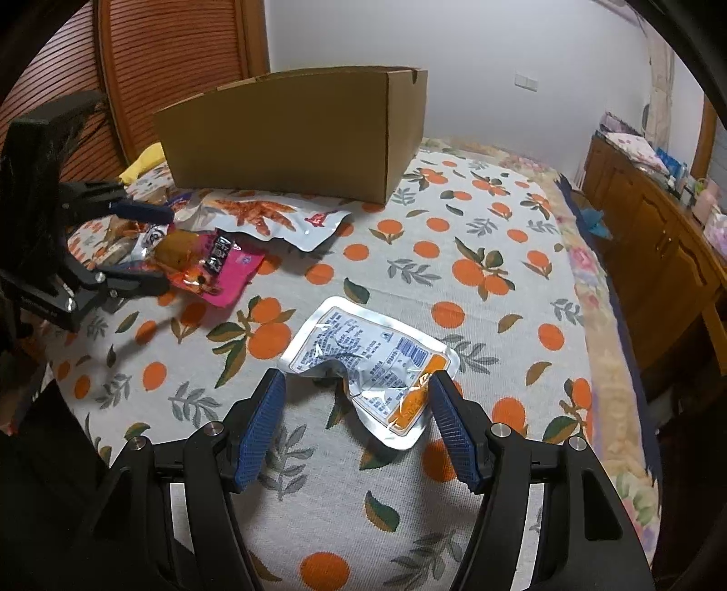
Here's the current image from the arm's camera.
Q: Estimate, in the real 3D scene, the distance from the spot at pixel (x=246, y=452) to the silver pouch near (x=368, y=359). I need it in cm.
A: 6.9cm
Q: Would you say the spot at pixel (x=498, y=286) or the silver pouch near (x=368, y=359) is farther from the camera?
A: the spot at pixel (x=498, y=286)
Q: The spot at pixel (x=246, y=452) vs the spot at pixel (x=324, y=480): is the first one nearer the camera?
A: yes
